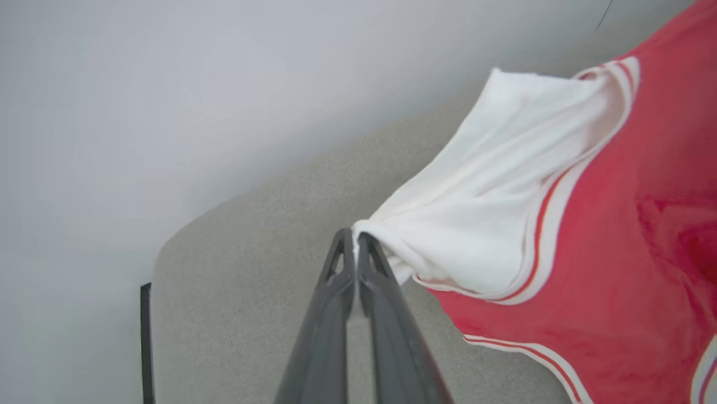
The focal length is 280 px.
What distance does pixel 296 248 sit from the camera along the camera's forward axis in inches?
14.07

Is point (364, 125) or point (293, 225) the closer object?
point (293, 225)

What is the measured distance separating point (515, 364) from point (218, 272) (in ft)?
1.20

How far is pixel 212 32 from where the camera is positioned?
0.35 meters

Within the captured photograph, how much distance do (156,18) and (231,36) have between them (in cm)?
8.5

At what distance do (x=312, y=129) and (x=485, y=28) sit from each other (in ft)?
1.13

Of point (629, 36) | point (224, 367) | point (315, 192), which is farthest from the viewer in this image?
point (629, 36)

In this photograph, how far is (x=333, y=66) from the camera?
1.438 feet

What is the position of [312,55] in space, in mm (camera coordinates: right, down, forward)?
(-69, -205, 415)

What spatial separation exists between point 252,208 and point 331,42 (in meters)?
0.28

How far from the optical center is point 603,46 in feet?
1.78

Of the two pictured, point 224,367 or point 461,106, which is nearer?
point 224,367

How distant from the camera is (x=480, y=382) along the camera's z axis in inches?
9.56

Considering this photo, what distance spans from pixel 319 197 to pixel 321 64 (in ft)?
0.69

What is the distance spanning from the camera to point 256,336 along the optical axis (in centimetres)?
31.4

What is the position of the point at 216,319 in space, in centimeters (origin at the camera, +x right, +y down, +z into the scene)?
(-17.8, 16.4, 34.0)

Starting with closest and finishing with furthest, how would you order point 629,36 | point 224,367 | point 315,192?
point 224,367, point 315,192, point 629,36

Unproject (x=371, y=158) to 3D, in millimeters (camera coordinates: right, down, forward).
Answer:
(20, -47, 405)

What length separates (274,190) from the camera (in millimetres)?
421

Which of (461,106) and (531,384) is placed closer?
(531,384)

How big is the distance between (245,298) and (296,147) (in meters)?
0.30

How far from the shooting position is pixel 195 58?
35.5cm

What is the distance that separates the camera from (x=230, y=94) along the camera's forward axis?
422mm
